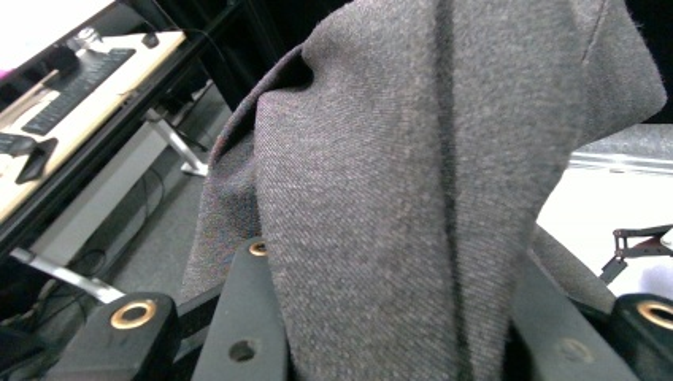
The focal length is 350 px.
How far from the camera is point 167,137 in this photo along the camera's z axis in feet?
5.77

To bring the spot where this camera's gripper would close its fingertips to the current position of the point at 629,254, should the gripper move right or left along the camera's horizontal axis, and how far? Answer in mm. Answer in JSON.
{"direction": "right", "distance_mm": 320}

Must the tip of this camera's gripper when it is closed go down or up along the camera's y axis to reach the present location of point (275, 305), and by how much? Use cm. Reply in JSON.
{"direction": "down", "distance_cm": 2.1}

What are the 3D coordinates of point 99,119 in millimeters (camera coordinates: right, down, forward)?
(-703, -210, 1012)

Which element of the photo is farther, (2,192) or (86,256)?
(86,256)

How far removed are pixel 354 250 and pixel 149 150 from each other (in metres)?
1.94

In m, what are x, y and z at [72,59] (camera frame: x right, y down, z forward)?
(-1.056, -0.524, 1.363)

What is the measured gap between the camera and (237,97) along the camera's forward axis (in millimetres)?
1402

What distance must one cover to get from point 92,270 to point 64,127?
1022 mm

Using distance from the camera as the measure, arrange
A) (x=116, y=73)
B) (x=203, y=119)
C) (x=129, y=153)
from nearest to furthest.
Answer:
(x=116, y=73) → (x=129, y=153) → (x=203, y=119)

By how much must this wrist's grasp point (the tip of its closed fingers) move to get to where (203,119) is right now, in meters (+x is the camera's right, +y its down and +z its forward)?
(-0.897, -0.476, 2.184)

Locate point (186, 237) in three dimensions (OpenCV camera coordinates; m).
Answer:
(-0.742, 0.230, 1.697)

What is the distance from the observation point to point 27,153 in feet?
3.36

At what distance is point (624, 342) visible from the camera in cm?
6.6

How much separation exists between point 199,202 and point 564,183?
168.2 cm

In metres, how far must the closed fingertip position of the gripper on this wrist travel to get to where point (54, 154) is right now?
1.19

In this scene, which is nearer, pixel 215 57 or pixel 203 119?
pixel 215 57

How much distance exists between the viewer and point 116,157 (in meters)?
1.60

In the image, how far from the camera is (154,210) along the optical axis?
189.0 cm

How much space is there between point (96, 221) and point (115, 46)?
77.6 cm

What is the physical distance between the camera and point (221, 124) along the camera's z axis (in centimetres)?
220.0

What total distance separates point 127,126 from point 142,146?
2.555ft

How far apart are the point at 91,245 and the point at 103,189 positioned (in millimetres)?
509

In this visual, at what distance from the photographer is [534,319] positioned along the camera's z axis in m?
0.07

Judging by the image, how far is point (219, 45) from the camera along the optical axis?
123.2cm

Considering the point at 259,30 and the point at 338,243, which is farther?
the point at 259,30

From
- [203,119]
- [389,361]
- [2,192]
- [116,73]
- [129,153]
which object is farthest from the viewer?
[203,119]
